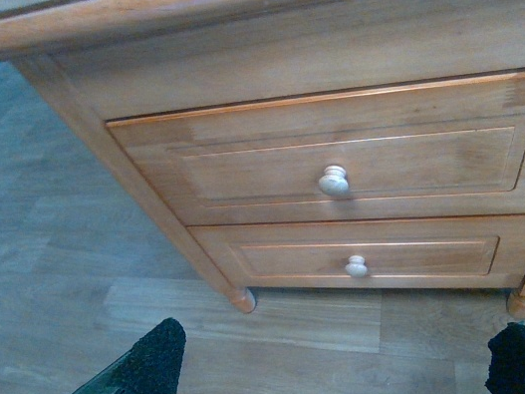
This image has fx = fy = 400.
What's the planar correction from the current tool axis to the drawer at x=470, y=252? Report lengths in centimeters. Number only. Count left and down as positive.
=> [-17.4, 15.1]
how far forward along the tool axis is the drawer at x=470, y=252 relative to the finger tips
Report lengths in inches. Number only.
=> 11.3
